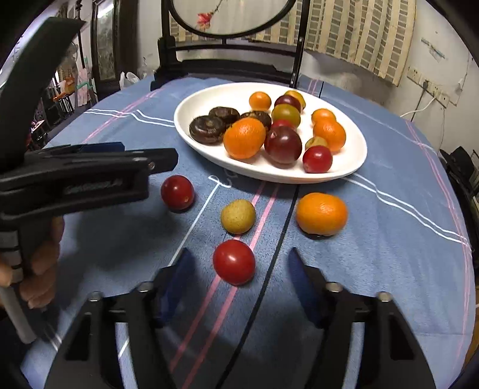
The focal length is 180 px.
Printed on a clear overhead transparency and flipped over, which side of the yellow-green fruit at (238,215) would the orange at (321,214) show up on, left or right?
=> left
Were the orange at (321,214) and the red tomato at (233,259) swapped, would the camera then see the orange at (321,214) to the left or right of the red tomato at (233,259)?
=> left
